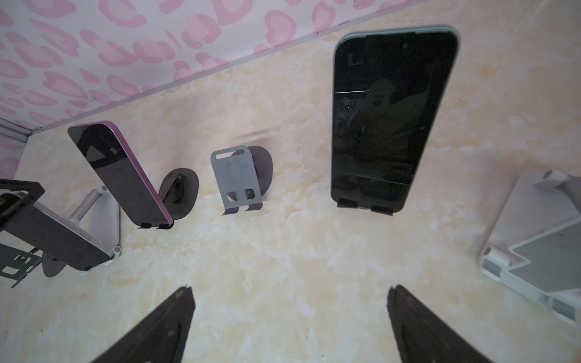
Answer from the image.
Question: Does the green-rimmed phone at pixel <392, 119> fail to be nearer the camera than the purple-rimmed phone at pixel <121, 175>?
A: yes
B: no
Answer: B

Question: If the green-rimmed phone at pixel <392, 119> and the purple-rimmed phone at pixel <121, 175> were both pushed leftward across the camera's view, which of the green-rimmed phone at pixel <392, 119> or the purple-rimmed phone at pixel <121, 175> would be in the lead?
A: the green-rimmed phone
B: the purple-rimmed phone
Answer: B

Question: If I stand where the camera is, which way do I move my hand to go from the green-rimmed phone at pixel <392, 119> to the purple-rimmed phone at pixel <121, 175>, right or left?
A: left
B: right
Answer: A

Question: Cropping away the upper part of the picture bit by bit, which of the purple-rimmed phone at pixel <121, 175> or the green-rimmed phone at pixel <392, 119> is the last to remain?
A: the purple-rimmed phone
B: the green-rimmed phone
Answer: A

Question: If you spun the picture half a turn, which of the purple-rimmed phone at pixel <121, 175> or the green-rimmed phone at pixel <392, 119> would sit lower in the frame?
A: the green-rimmed phone
B: the purple-rimmed phone
Answer: A

